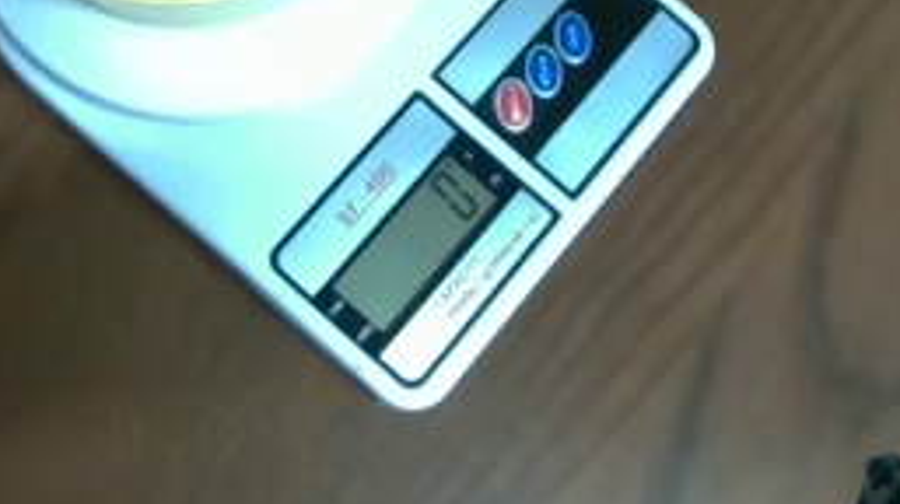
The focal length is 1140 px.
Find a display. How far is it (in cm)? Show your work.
Location: (421, 239)
Opposite edges: (358, 309), (474, 178)
Size in the image = √((474 − 358)² + (309 − 178)²) = 175 px
Real size ≈ 5.1 cm
Depth = focal length × real size ÷ size in the image = 1140 × 5.1 ÷ 175 = 33.2 cm
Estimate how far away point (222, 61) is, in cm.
31.8
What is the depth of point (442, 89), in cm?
33.4
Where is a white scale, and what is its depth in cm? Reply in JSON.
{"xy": [390, 134], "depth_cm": 32.9}
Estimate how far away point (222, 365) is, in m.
0.327
